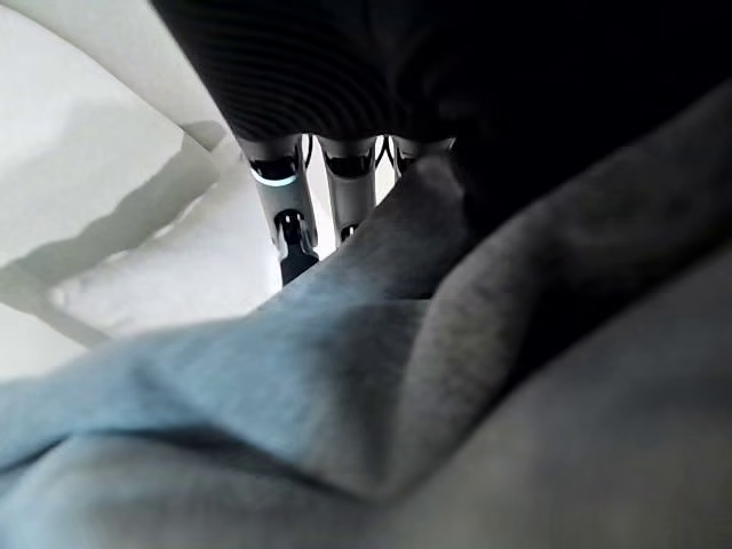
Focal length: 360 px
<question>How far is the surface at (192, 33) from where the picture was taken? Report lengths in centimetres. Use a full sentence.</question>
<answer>In camera coordinates, the surface at (192, 33) has a depth of 6.1 centimetres.</answer>
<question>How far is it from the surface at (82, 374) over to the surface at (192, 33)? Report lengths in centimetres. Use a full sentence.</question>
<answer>The distance from the surface at (82, 374) to the surface at (192, 33) is 7.1 centimetres.</answer>
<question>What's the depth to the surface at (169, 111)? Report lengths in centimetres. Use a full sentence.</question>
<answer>The scene depth at the surface at (169, 111) is 54.1 centimetres.</answer>
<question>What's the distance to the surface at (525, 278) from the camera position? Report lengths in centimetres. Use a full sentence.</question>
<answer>The depth of the surface at (525, 278) is 6.4 centimetres.</answer>
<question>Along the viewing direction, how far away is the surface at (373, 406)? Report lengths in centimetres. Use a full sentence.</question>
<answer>The scene depth at the surface at (373, 406) is 6.6 centimetres.</answer>
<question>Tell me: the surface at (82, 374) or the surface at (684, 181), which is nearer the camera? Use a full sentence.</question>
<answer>Weighing the surface at (82, 374) against the surface at (684, 181) for camera distance, the nearer is the surface at (684, 181).</answer>
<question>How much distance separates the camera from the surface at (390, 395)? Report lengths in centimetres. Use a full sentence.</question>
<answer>Seen from the camera, the surface at (390, 395) lies at a depth of 6.6 centimetres.</answer>
